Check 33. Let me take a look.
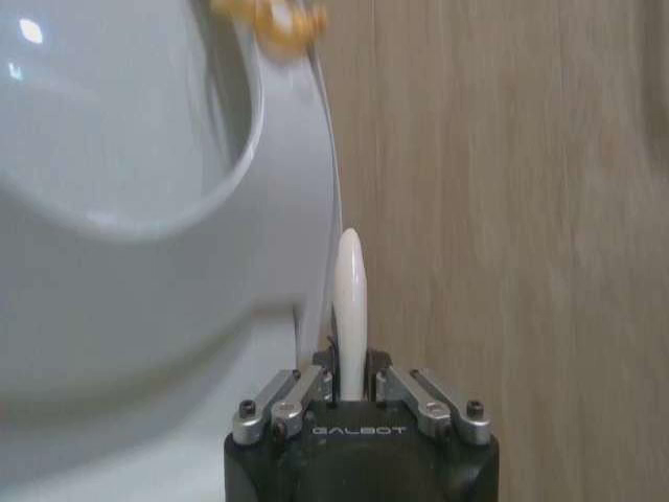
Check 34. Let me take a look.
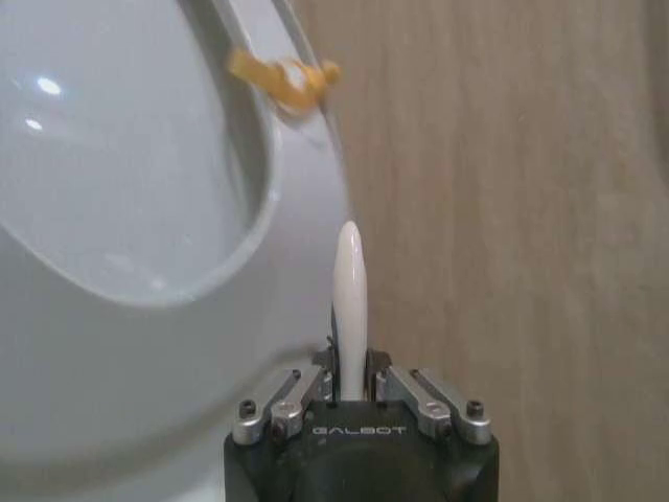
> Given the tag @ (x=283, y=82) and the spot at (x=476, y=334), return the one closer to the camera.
The tag @ (x=283, y=82)
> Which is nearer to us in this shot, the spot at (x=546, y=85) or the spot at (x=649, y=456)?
The spot at (x=649, y=456)
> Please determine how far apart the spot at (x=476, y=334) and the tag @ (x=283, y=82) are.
Roughly 39.0cm
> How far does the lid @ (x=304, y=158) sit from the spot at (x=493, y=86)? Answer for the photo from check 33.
Roughly 35.7cm
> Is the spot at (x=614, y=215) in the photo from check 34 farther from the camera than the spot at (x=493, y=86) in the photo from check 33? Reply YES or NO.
NO
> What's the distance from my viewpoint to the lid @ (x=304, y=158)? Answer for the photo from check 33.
Roughly 24.3cm
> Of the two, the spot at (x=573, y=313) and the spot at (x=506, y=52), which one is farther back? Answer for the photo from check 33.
The spot at (x=506, y=52)
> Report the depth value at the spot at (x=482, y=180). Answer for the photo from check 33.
Roughly 47.4cm
